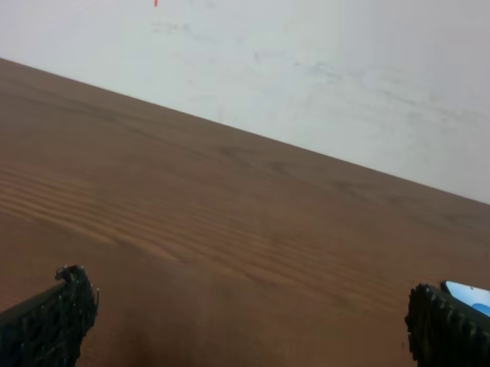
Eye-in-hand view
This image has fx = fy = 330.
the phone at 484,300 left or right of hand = right
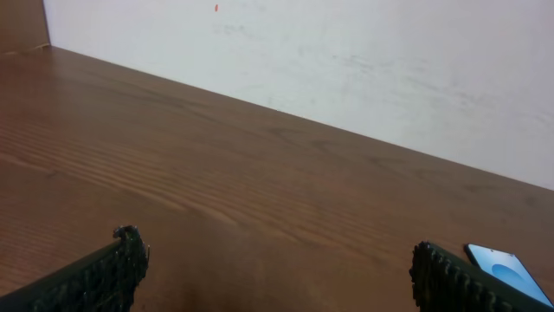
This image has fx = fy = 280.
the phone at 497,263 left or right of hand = right
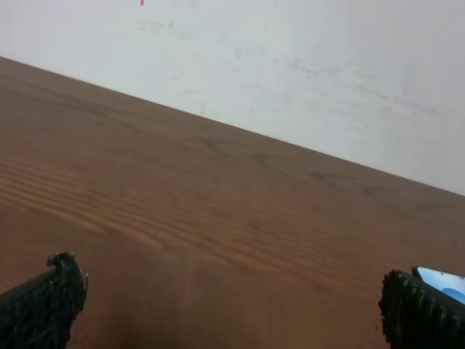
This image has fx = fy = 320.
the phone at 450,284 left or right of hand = right
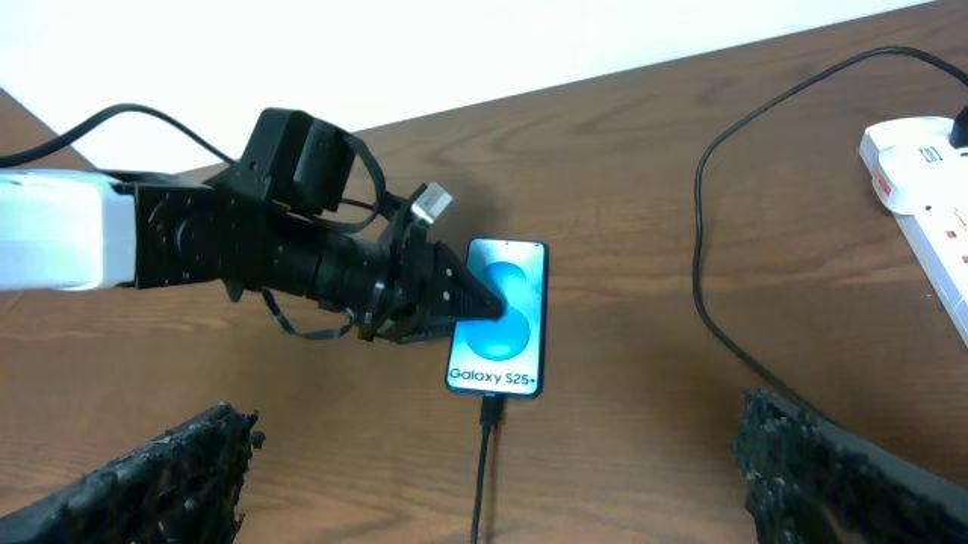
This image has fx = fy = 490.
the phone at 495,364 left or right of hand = right
